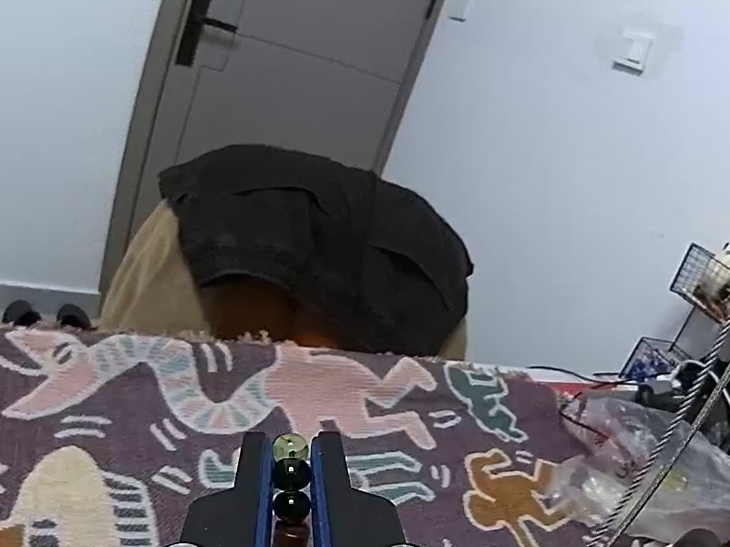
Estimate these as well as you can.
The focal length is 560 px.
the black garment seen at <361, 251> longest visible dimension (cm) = 48.7
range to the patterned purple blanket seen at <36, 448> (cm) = 40.4
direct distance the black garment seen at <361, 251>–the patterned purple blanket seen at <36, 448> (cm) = 53.3
